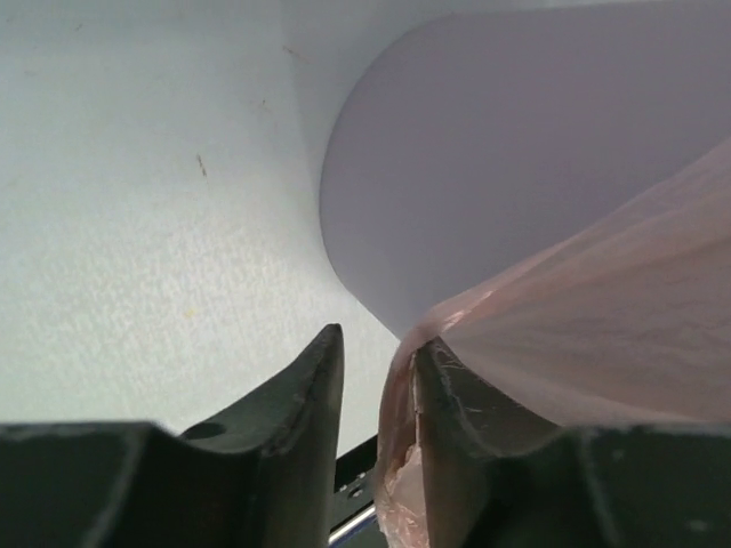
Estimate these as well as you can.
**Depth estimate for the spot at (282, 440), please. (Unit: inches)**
2.6

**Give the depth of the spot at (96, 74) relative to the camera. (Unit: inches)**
7.3

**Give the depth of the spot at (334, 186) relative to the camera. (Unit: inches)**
10.1

